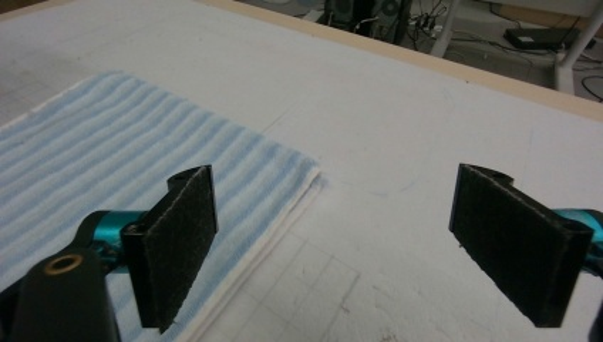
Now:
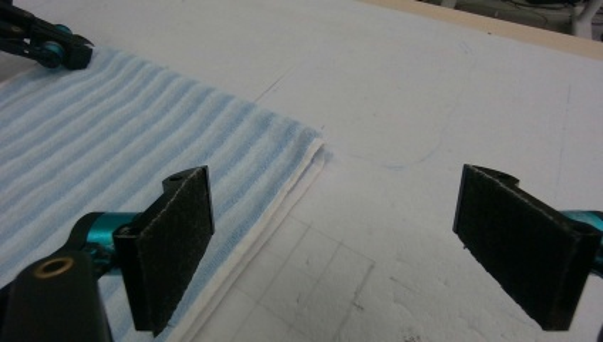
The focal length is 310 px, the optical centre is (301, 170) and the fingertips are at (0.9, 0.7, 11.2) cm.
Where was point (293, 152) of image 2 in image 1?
[295, 178]
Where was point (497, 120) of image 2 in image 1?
[469, 157]
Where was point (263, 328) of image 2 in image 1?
[265, 324]
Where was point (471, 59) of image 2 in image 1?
[450, 103]
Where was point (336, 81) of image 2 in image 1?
[333, 118]
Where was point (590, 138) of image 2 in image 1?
[547, 176]
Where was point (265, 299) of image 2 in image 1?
[266, 301]
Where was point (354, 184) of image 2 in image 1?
[345, 207]
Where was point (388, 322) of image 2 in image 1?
[370, 323]
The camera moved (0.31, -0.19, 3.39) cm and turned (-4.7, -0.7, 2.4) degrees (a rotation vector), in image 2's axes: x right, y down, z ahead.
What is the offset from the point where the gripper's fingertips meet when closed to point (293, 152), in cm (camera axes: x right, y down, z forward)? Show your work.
Match in image 1: (295, 178)
Lens distortion: small
Corrected for the turn = (295, 178) rotated by (4.7, 0.7, -2.4) degrees = (299, 153)
Disparity in x = 299 - 293 = 6 px, too small to triangulate
Estimated depth: about 20.8 cm
Right of the camera = (x - centre x) * depth / focal length = (293 - 301) * 20.8 / 310 = -0.5 cm
Down from the camera = (y - centre y) * depth / focal length = (152 - 170) * 20.8 / 310 = -1.2 cm
Offset = (right, down, depth) - fingertips = (-0.5, -1.2, 20.8) - (0.9, 0.7, 11.2) = (-1.4, -1.9, 9.6) cm
Would the fingertips close on that exact spot? no
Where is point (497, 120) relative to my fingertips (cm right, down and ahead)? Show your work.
Match in image 1: (469, 157)
Lens distortion: small
Corrected for the turn = (469, 157) rotated by (4.7, 0.7, -2.4) degrees = (474, 124)
Disparity in x = 474 - 497 = -23 px
Pixels from centre = 474 - 301 = 173 px
Depth = (focal length * move right - pixels from centre * move ahead) / disparity = (310 * 0.31 - 173 * 3.39) / (-23) = (96.1 - 586.47) / (-23) = -490.37 / (-23) = 21.3 cm
Right of the camera = (x - centre x) * depth / focal length = (497 - 301) * 21.3 / 310 = 13.5 cm
Down from the camera = (y - centre y) * depth / focal length = (120 - 170) * 21.3 / 310 = -3.4 cm
Offset = (right, down, depth) - fingertips = (13.5, -3.4, 21.3) - (0.9, 0.7, 11.2) = (12.6, -4.1, 10.1) cm
Would the fingertips close on that exact spot? no
